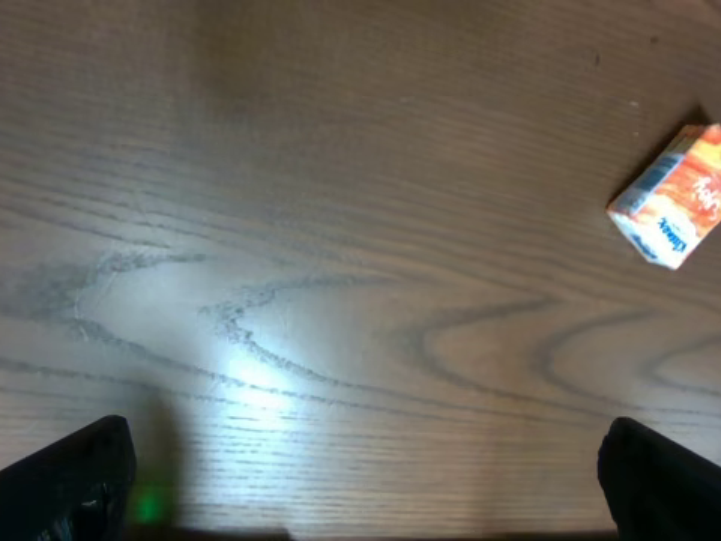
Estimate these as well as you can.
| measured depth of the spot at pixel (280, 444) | 307 millimetres |
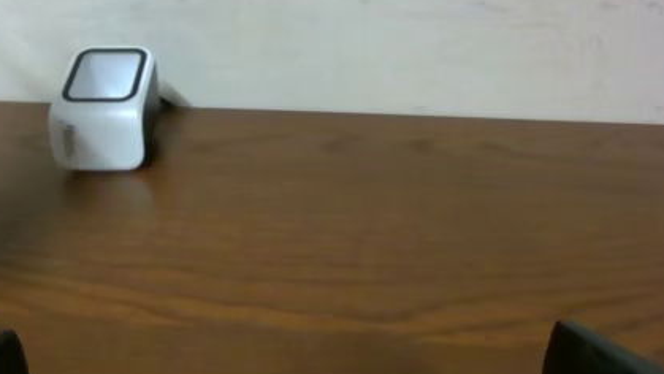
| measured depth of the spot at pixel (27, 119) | 555 millimetres |
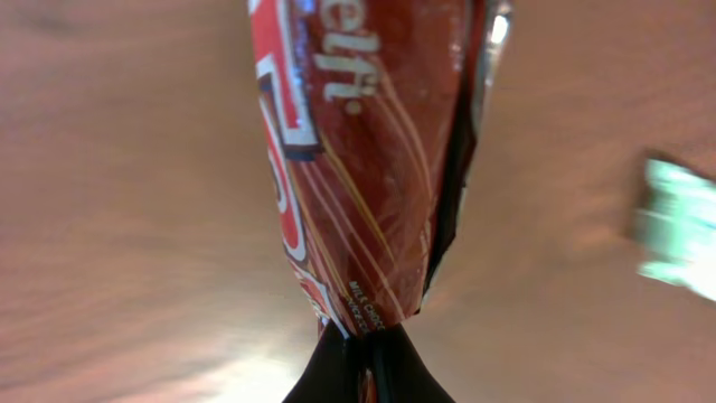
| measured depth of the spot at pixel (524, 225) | 256 millimetres |
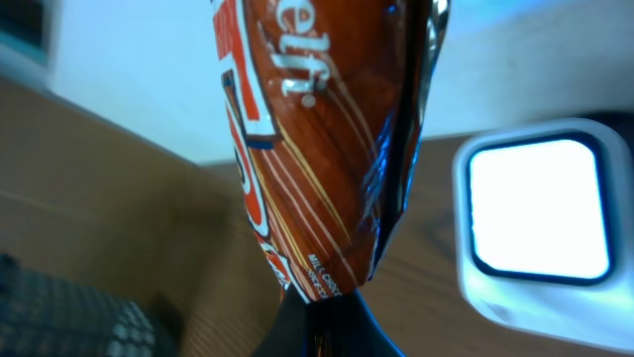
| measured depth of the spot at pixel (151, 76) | 448 millimetres |
